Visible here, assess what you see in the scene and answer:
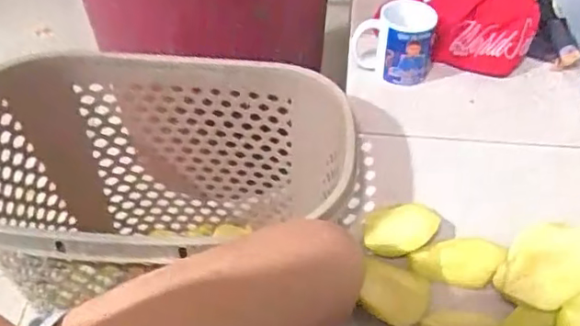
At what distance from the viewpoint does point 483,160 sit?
28.73 inches

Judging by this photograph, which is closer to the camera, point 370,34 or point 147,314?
point 147,314

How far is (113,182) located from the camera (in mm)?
925

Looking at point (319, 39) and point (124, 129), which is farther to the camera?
point (319, 39)

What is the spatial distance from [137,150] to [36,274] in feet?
0.957

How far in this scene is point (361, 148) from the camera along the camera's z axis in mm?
777

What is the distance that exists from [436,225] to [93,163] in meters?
0.531

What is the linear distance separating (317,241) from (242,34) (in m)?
0.653

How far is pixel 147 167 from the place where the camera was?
91.4 centimetres

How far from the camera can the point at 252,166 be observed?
0.899 meters

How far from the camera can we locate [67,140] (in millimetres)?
871

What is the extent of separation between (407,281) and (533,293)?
0.127m

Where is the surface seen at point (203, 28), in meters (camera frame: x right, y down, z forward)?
(-0.129, -0.207, 0.927)

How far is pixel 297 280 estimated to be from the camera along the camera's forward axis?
0.458 m

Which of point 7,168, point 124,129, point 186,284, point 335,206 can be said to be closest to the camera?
point 186,284

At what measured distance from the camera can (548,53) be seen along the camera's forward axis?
0.887 meters

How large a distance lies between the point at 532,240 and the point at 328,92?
33.7 cm

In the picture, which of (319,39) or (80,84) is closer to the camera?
(80,84)

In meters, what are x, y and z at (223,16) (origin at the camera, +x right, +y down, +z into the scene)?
(-0.099, -0.227, 0.937)

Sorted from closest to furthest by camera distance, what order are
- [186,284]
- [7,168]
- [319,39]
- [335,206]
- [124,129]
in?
[186,284] < [335,206] < [7,168] < [124,129] < [319,39]

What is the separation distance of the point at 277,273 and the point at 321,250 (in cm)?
4.1

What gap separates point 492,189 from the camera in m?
0.704

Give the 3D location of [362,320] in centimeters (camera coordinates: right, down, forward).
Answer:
(7.1, 15.3, 54.0)
